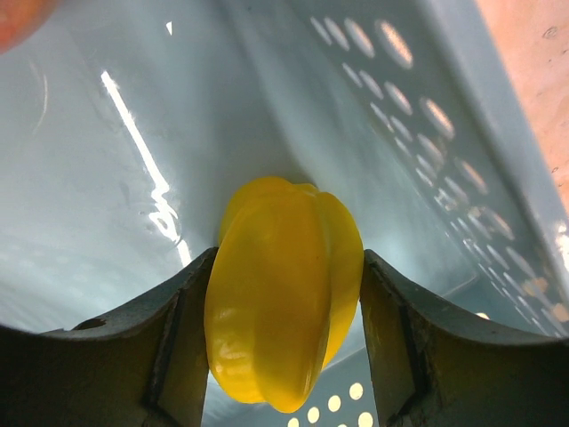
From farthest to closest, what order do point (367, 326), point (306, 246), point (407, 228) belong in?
point (407, 228) > point (367, 326) > point (306, 246)

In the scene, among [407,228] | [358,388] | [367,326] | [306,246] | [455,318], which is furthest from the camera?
[358,388]

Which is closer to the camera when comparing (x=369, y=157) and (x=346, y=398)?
(x=369, y=157)

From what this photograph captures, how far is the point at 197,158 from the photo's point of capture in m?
0.129

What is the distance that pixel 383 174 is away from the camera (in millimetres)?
139

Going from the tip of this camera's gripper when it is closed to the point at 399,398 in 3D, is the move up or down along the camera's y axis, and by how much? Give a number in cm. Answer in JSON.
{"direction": "down", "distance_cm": 3.0}

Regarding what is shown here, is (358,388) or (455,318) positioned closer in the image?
(455,318)

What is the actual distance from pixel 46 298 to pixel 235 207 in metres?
0.101

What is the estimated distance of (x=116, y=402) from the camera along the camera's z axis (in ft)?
0.208

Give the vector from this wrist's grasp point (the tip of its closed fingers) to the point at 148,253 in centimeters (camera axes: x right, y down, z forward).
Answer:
(-6.2, -0.2, 0.0)

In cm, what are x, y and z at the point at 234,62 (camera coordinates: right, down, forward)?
(-1.8, -4.9, 11.3)

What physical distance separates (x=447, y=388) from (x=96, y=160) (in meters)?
0.128

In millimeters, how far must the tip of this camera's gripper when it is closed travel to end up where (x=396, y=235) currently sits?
49

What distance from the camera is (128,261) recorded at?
151 mm

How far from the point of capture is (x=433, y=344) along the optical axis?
6.9 centimetres

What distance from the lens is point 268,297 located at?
0.347 ft

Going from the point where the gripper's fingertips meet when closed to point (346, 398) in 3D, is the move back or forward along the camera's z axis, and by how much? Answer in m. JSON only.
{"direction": "forward", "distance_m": 0.036}

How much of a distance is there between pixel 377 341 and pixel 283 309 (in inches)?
1.39

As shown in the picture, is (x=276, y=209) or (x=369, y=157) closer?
(x=276, y=209)

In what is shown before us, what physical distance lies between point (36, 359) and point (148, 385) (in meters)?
0.033

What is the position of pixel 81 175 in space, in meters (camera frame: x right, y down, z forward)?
(-0.077, -0.014, 0.128)

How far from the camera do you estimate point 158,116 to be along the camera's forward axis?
12.0 centimetres

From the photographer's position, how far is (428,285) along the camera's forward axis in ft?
0.579

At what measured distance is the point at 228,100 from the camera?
119 millimetres

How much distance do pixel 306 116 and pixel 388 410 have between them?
98mm

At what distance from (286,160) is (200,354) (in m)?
0.074

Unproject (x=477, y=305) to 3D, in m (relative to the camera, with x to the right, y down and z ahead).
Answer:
(0.092, 0.045, 0.168)
